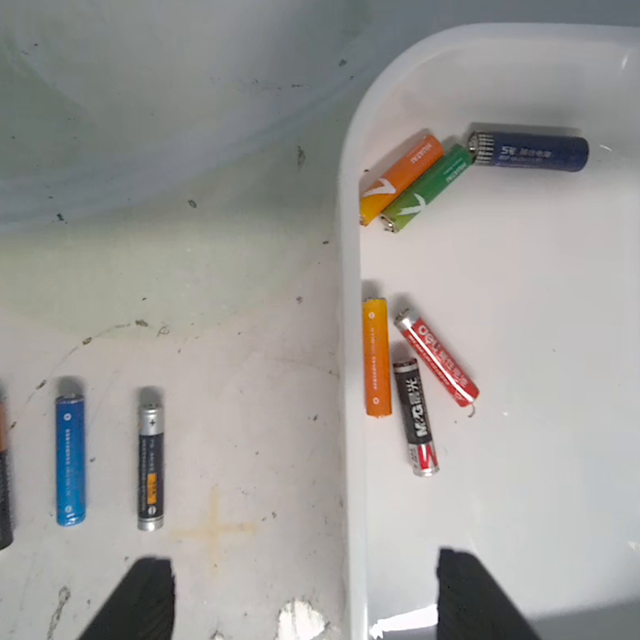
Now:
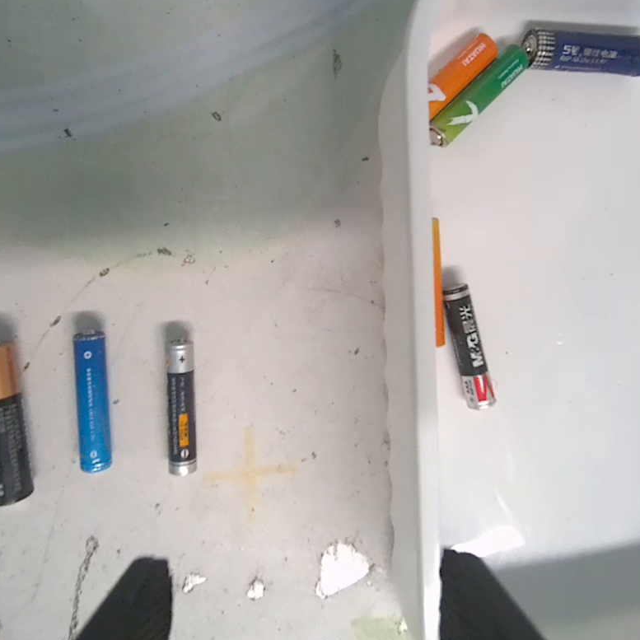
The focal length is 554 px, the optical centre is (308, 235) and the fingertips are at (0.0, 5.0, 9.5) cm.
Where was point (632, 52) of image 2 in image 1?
[565, 152]
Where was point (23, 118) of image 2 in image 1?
[22, 204]
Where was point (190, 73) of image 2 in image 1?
[171, 166]
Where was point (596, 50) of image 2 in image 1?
[532, 150]
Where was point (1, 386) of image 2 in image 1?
out of view
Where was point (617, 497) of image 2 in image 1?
[564, 563]
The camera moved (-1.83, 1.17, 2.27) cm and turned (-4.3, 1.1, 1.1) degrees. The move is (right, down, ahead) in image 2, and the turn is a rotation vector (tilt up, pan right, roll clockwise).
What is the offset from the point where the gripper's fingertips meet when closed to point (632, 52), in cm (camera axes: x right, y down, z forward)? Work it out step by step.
Match in image 1: (565, 152)
Lens distortion: small
Corrected for the turn = (565, 152) rotated by (4.3, -1.1, -1.1) degrees = (554, 105)
Shift in x = 554 − 632 = -78 px
Pixels from centre = 554 − 308 = 246 px
Depth = (focal length × move right − pixels from centre × move ahead) / shift = (554 × (-1.83) − 246 × 2.27) / (-78) = (-1013.82 − 558.42) / (-78) = -1572.24 / (-78) = 20.2 cm
Right of the camera ≈ 11.9 cm
Down from the camera ≈ -6.3 cm
From the fingertips = (right, down, depth) − fingertips = (11.9, -6.3, 20.2) − (0.0, 5.0, 9.5) = (11.9, -11.3, 10.7) cm
Would the fingertips close on that exact spot? no
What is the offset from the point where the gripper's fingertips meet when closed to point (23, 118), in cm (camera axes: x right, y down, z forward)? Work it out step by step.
Match in image 1: (22, 204)
Lens distortion: small, but non-square pixels can throw off triangulation
Depth ≈ 18.6 cm
Right of the camera ≈ -9.6 cm
Down from the camera ≈ -3.7 cm
From the fingertips = (right, down, depth) − fingertips = (-9.6, -3.7, 18.6) − (0.0, 5.0, 9.5) = (-9.6, -8.7, 9.1) cm
Would the fingertips close on that exact spot? no
